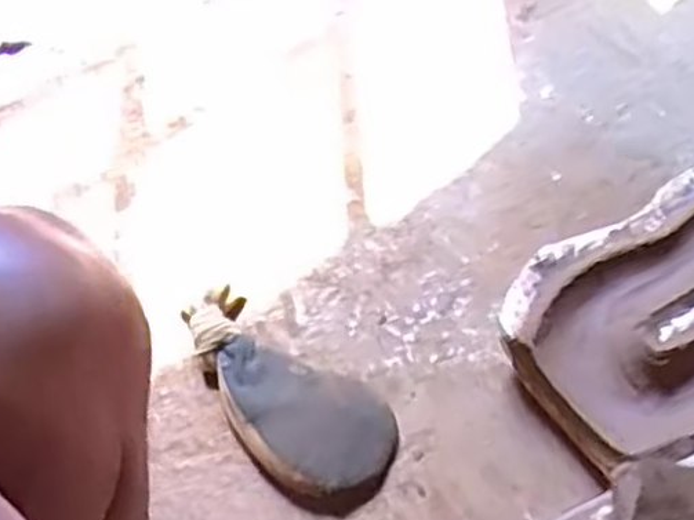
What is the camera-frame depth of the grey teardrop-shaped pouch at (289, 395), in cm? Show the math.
Opposite edges: (181, 313), (389, 463)
Actual size across the line of sight ≈ 21.7 cm
Size in the image = √((389 - 181)² + (463 - 313)²) = 256 px
Focal length ≈ 910 px
Distance from the camera = focal length · actual size / size in the image = 910 · 21.7 / 256 = 77.1 cm
